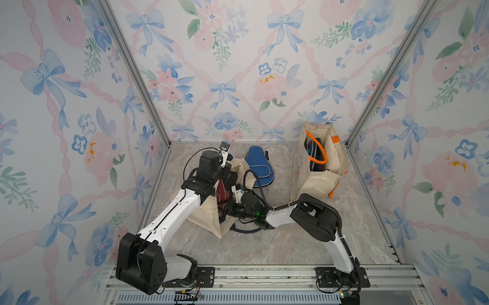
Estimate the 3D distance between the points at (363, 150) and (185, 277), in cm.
112.6
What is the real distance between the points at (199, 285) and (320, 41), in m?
1.127
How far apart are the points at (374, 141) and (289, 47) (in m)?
0.671
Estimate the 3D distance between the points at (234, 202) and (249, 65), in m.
0.643
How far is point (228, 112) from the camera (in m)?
1.092
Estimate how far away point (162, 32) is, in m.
0.787
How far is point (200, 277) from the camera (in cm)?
75.6
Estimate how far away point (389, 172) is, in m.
0.924
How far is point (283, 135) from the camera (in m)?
1.231
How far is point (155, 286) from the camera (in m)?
0.447
